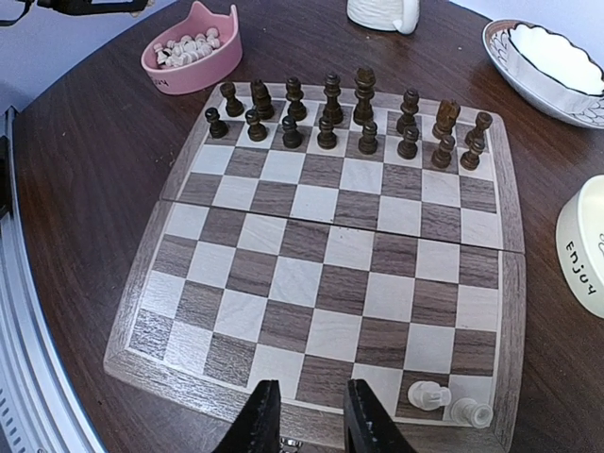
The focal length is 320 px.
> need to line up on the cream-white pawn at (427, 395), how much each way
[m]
Right by 0.060 m; down by 0.050 m
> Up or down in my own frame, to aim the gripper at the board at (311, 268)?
Down
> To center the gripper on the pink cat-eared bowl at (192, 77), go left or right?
Left
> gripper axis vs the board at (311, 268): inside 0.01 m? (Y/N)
N
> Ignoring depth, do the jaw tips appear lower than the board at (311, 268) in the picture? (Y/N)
Y
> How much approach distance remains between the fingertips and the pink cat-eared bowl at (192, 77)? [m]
0.295 m
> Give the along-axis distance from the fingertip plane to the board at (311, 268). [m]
0.117 m
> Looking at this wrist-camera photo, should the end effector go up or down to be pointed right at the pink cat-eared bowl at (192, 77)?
Up
